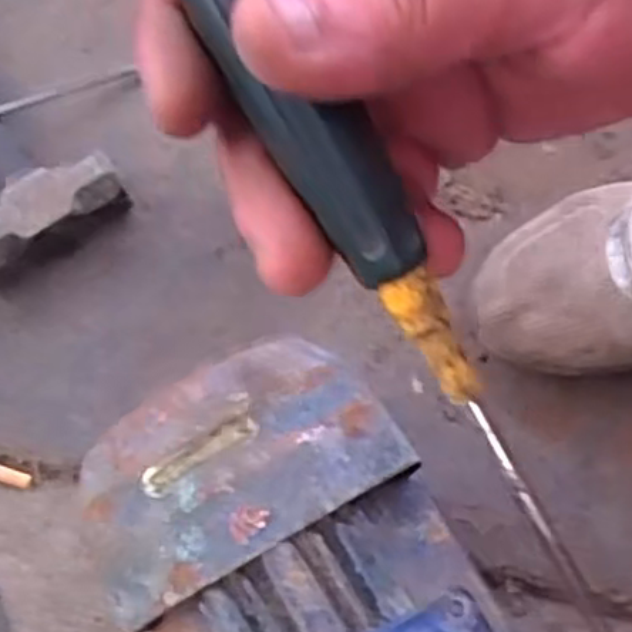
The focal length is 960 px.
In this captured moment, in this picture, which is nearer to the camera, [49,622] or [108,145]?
[49,622]

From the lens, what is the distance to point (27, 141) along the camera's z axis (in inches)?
27.32

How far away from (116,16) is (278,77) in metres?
0.620

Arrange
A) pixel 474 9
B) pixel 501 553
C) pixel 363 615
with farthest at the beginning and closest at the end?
pixel 501 553 → pixel 363 615 → pixel 474 9

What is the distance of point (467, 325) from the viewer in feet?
2.079

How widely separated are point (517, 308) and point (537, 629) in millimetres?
193

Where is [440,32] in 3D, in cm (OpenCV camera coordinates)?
(2.3, -5.2, 18.2)

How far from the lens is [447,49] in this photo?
0.604ft

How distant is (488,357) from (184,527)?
26.7 centimetres

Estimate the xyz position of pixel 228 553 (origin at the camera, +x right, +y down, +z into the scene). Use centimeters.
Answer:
(-3.8, 10.3, 41.3)

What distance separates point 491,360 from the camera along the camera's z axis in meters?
0.613

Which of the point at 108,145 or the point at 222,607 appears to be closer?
the point at 222,607

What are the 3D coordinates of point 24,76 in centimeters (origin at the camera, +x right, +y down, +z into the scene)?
(-21.8, -17.9, 72.7)

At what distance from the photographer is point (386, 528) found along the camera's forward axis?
449 mm

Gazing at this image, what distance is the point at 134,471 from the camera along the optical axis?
43.9cm

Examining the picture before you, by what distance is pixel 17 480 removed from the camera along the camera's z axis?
62.2 cm

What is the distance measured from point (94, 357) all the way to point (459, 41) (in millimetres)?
494

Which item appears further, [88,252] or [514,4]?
[88,252]

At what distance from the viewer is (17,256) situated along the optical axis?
630 mm

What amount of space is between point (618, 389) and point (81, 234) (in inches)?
14.23

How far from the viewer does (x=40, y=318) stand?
2.108 feet

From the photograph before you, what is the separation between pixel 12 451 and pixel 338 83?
0.507 m

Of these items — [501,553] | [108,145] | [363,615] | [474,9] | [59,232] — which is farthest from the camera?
[108,145]
